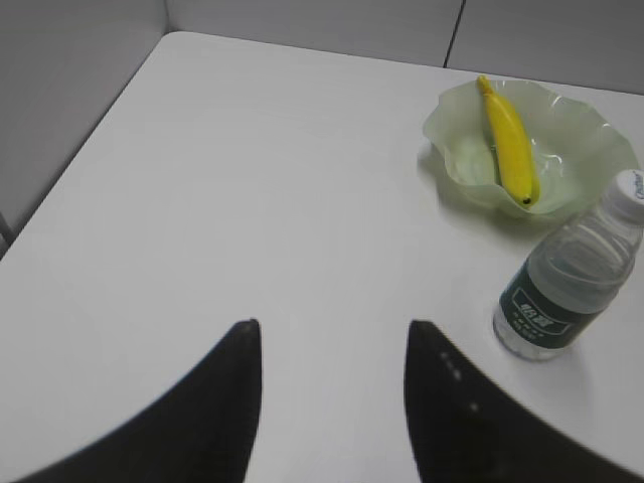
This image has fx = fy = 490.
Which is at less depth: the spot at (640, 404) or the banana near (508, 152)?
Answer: spot at (640, 404)
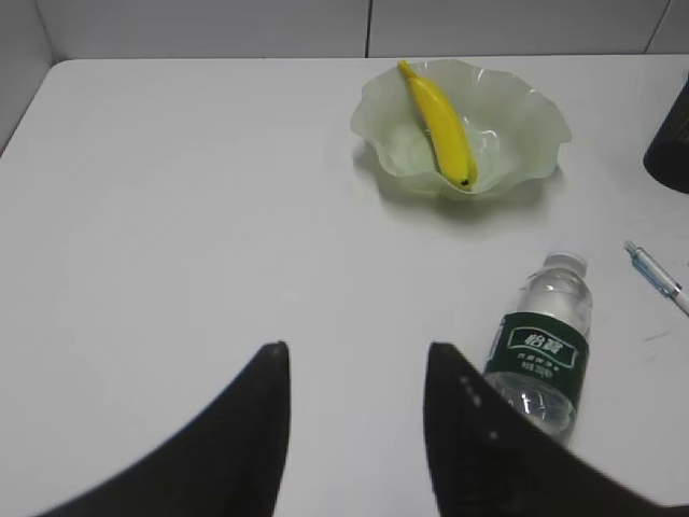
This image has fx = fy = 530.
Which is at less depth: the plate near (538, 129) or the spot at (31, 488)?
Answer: spot at (31, 488)
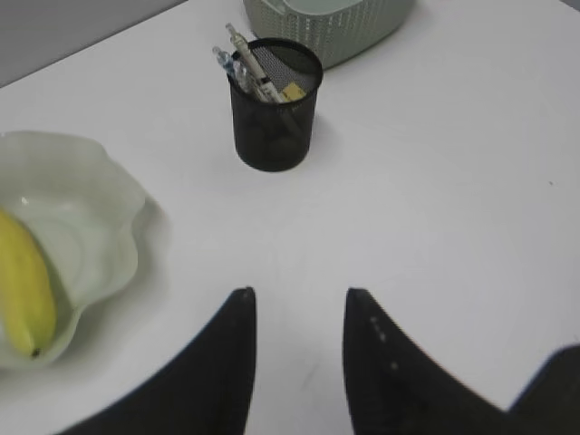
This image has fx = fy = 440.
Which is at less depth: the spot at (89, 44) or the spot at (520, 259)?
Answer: spot at (520, 259)
